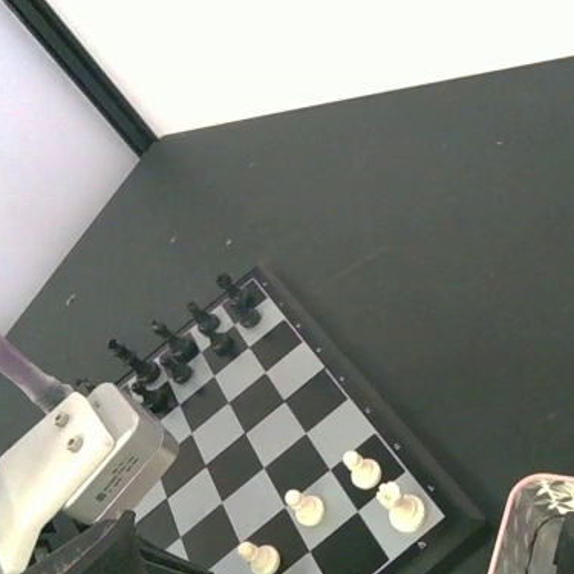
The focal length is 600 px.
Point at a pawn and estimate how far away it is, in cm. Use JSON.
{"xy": [309, 507], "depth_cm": 31.1}
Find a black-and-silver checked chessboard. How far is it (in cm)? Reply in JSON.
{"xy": [265, 423], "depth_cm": 36.9}
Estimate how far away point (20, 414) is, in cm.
55.0
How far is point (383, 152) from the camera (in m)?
0.52
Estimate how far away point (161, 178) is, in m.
0.71
